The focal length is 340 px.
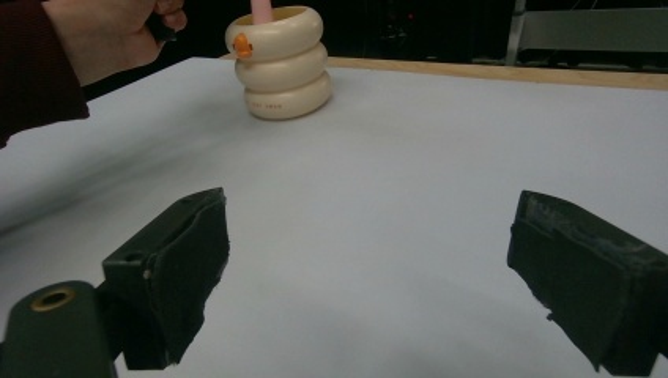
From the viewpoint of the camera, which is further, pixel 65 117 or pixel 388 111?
pixel 388 111

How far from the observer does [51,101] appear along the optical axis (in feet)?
0.809

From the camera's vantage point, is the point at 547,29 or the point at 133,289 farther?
the point at 547,29

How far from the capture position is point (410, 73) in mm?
437

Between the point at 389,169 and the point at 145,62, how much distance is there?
22.5 centimetres

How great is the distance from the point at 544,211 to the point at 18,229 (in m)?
0.378

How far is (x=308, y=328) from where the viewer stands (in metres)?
0.176

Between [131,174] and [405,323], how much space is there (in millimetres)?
297

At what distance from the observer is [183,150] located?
35.6cm

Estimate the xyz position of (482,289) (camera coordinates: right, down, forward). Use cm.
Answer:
(7.8, 5.3, 17.9)

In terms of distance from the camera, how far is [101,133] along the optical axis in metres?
0.429

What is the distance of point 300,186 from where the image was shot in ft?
0.903

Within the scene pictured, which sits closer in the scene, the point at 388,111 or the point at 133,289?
the point at 133,289

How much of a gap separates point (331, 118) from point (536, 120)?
19.2 cm

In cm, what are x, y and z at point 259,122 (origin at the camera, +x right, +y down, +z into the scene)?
(-8.3, -7.5, 38.5)

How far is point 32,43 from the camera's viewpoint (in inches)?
8.98

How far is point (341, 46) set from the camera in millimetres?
1633
